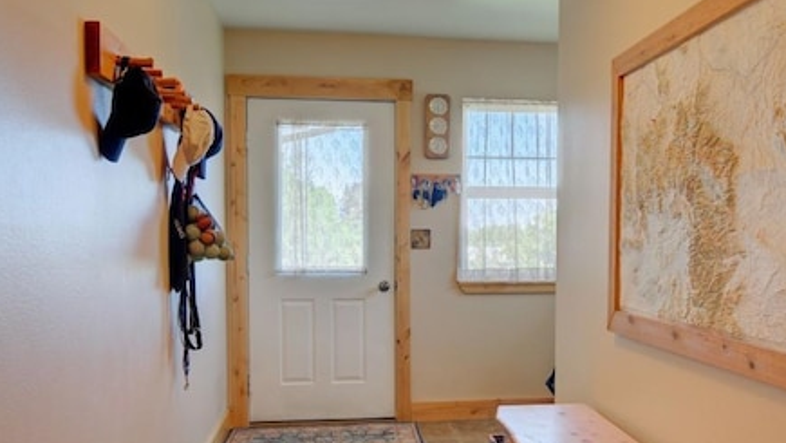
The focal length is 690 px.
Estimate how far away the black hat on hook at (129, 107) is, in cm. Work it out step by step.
Endpoints: (146, 68), (115, 162)
True size ≈ 27.2 cm
Size in the image = √((146 - 115)² + (162 - 68)²) = 99 px
Distance from the camera = focal length · true size / size in the image = 690 · 27.2 / 99 = 189.6 cm
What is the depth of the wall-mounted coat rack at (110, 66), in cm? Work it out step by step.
Endpoints: (82, 25), (195, 104)
True size ≈ 36.9 cm
Size in the image = √((195 - 82)² + (104 - 25)²) = 138 px
Distance from the camera = focal length · true size / size in the image = 690 · 36.9 / 138 = 184.5 cm
